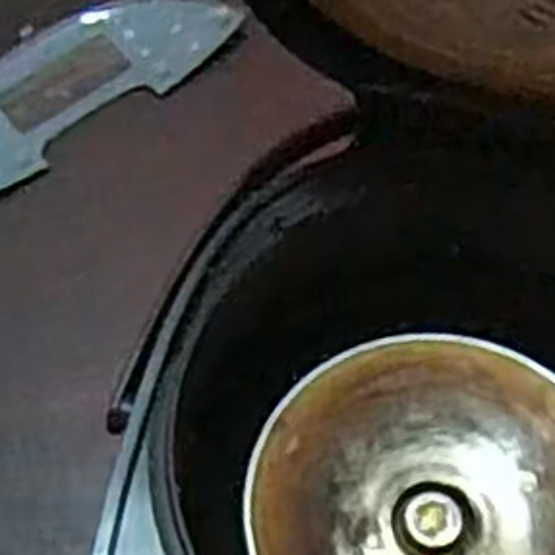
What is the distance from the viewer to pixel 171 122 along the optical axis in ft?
2.455

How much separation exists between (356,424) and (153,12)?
320 mm

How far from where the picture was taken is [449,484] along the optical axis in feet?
1.913

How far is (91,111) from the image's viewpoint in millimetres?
751

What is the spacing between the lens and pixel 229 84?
0.752 m

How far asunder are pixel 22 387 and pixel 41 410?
0.059 feet

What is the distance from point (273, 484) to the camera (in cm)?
57.2

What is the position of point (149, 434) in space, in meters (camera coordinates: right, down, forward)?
(-0.052, 0.063, 0.485)

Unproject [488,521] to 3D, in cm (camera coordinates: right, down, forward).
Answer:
(9.8, 11.4, 57.4)

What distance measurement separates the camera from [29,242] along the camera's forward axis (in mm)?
713

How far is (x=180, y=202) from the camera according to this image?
730mm

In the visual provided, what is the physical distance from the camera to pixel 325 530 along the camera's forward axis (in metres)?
0.572

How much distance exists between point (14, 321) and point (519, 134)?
0.311m

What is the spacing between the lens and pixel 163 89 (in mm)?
754

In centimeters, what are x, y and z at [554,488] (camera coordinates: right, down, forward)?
(12.8, 9.8, 57.6)
